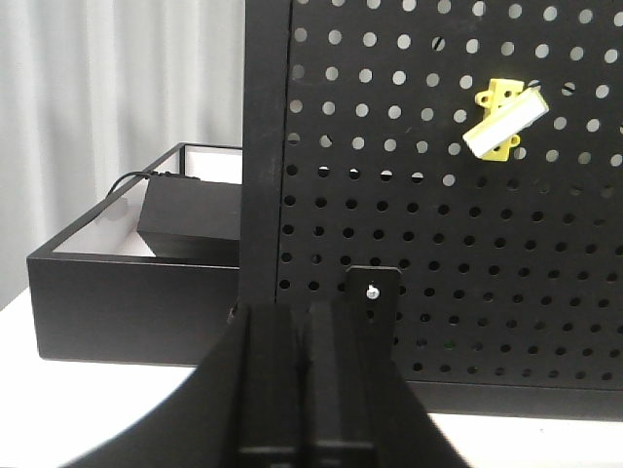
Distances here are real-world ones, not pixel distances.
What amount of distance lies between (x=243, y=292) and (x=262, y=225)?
0.129 feet

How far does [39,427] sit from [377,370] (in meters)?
0.248

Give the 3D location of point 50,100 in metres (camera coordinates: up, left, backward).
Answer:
(0.205, 0.460, -0.893)

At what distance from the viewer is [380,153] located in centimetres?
23.2

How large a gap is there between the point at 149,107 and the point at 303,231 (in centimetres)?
75.0

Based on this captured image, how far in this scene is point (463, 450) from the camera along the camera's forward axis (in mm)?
263

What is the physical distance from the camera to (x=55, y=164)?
927 mm

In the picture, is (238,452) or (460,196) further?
(460,196)

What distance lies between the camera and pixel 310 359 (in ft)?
0.285

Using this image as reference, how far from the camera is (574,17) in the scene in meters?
0.212

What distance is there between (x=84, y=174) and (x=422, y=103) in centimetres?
87.0

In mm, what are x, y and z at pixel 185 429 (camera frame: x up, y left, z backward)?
(-28, 15, -63)

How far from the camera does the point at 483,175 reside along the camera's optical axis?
0.774 feet

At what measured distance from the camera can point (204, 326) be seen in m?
0.298

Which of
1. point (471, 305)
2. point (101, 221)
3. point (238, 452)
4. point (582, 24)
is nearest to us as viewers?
point (238, 452)

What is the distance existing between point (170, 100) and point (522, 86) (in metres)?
0.786

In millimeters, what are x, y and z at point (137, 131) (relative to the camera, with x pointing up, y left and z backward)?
(154, 308, -918)

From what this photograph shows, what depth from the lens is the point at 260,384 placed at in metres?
0.080

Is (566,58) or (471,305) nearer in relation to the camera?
(566,58)

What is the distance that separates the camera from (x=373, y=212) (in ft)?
0.795

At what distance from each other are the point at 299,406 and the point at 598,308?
0.802ft

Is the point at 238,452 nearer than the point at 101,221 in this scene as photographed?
Yes

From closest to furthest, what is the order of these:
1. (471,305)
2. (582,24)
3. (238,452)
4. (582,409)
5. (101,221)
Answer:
(238,452) < (582,24) < (471,305) < (582,409) < (101,221)
